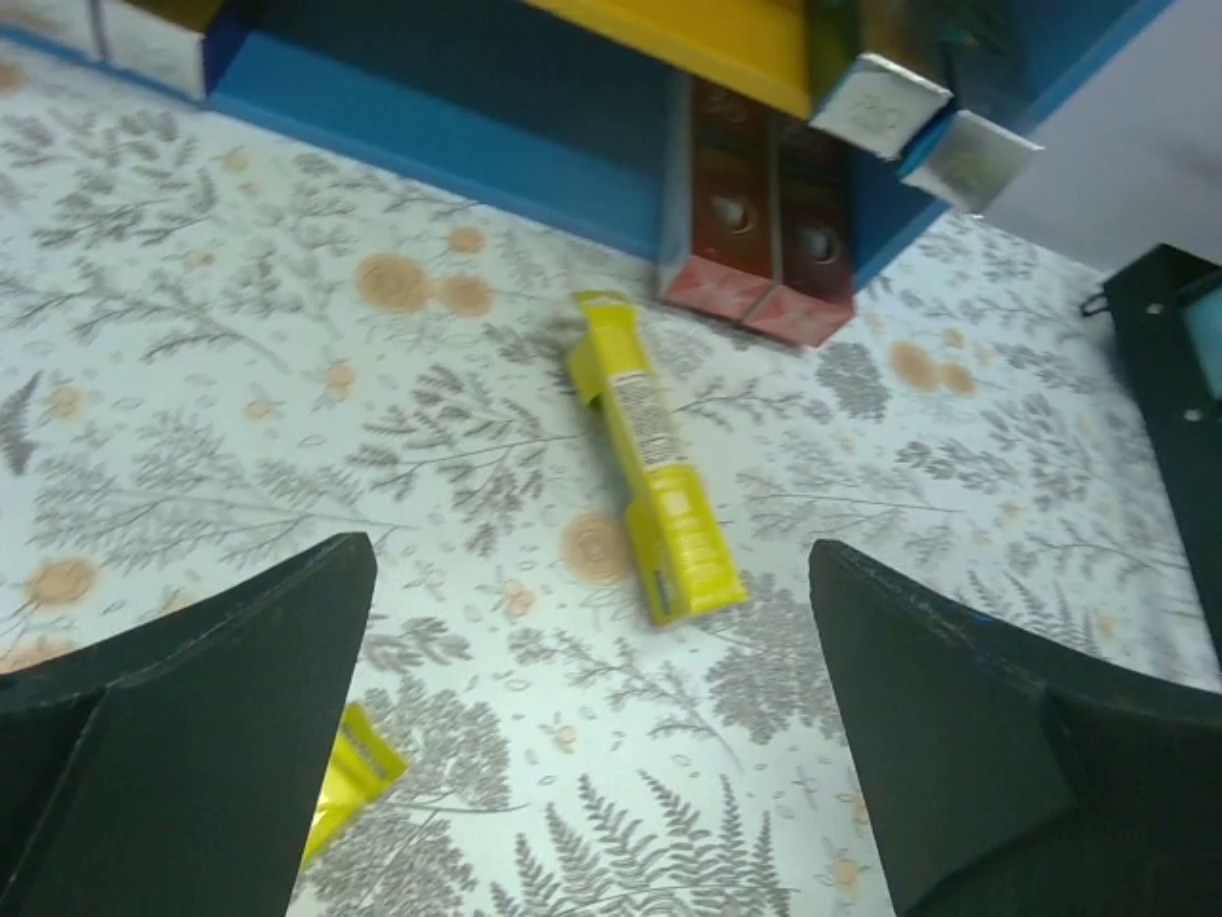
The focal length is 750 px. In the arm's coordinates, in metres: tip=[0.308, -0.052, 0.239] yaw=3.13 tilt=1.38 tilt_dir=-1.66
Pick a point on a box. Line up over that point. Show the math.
Box: at (715, 266)
Where the gripper would land: (408, 720)
Offset right in the picture ~ 0.132 m
Offset up in the picture ~ 0.249 m
Picture right, in the arm's axes = (cos(yaw), sin(yaw)) = (cos(3.13), sin(3.13)) = (-1.000, 0.012)
Picture up, in the arm's axes = (-sin(yaw), cos(yaw)) = (-0.012, -1.000)
Move = offset right * picture right + offset up * picture up = 0.132 * (-1.000, 0.012) + 0.249 * (-0.012, -1.000) = (-0.135, -0.247) m
New position = tip + move = (0.308, -0.052) + (-0.135, -0.247) = (0.173, -0.299) m
Distance to move = sqrt((-0.135)**2 + (-0.247)**2) = 0.281 m
Lined up already (within 0.02 m)? 0.281 >= 0.02, so no
